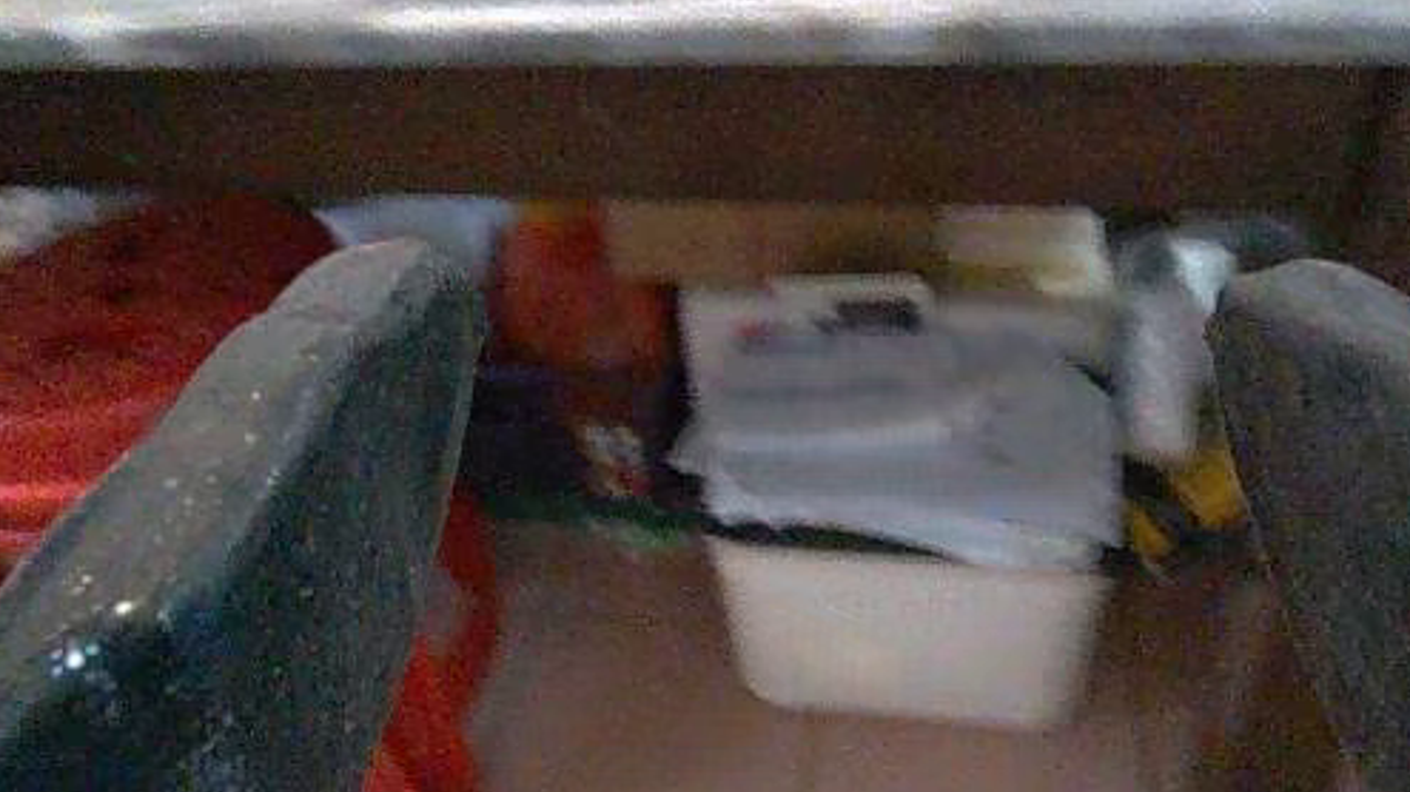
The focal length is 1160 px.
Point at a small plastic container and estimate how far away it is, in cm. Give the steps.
Location: (898, 633)
Edge pixels: (731, 619), (1089, 653)
Size in the image = sqrt((1089 - 731)**2 + (653 - 619)**2) = 360 px
Physical size ~ 29.3 cm
Distance from the camera = focal length * physical size / size in the image = 1160 * 29.3 / 360 = 94.4 cm
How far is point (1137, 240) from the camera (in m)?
1.084
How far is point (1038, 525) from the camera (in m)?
0.860
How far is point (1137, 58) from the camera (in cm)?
41.7
